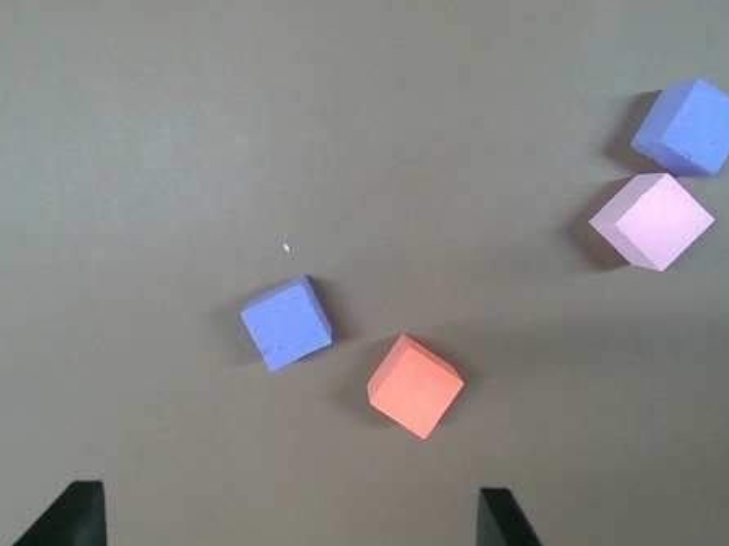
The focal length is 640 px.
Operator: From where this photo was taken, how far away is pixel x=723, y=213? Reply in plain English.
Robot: It's 61.7 cm away.
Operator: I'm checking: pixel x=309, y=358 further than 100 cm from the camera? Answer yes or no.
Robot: No.
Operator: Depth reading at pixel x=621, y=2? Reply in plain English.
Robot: Roughly 59.4 cm.
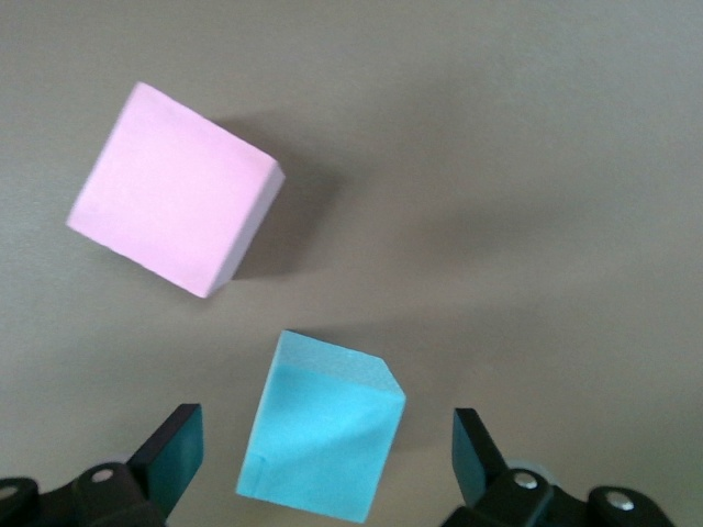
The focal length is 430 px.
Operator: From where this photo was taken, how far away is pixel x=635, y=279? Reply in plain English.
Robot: It's 25.2 cm away.
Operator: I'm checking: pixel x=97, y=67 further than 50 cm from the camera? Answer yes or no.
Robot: No.
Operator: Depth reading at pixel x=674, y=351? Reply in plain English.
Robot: Roughly 25.9 cm.
